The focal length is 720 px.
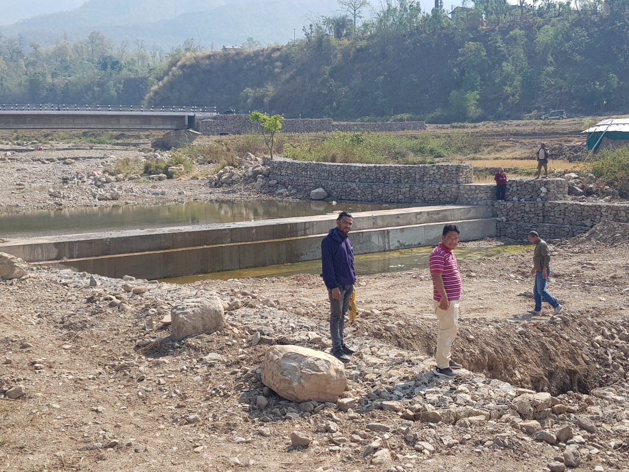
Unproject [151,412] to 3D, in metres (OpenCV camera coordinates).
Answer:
(-1.47, 1.59, 6.51)

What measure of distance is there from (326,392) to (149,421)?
158cm

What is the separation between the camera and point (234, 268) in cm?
1628

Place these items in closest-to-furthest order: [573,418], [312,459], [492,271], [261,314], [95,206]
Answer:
1. [312,459]
2. [573,418]
3. [261,314]
4. [492,271]
5. [95,206]

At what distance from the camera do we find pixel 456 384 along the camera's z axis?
22.5 ft

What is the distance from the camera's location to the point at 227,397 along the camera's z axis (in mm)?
6767

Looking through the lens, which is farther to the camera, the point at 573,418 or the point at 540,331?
the point at 540,331

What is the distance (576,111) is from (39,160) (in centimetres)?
4634

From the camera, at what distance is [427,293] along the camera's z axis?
12.3 metres

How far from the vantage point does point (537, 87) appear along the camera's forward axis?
70906mm

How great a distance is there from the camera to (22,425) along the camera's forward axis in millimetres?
6148

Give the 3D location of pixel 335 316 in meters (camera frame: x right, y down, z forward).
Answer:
(0.22, 0.83, 7.42)

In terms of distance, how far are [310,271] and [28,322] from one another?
8051mm

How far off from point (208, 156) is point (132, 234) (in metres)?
23.0

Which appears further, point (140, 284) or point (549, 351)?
point (140, 284)

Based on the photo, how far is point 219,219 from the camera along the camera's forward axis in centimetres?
2235

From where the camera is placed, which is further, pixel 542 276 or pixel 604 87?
pixel 604 87

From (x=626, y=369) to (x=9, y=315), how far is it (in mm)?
7827

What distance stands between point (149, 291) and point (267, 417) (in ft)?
14.7

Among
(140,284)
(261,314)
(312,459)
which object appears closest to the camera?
(312,459)

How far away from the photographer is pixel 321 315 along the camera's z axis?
9.78 m

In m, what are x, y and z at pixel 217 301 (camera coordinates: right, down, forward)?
(-1.13, 0.77, 8.45)

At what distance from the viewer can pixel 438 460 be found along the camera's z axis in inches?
218
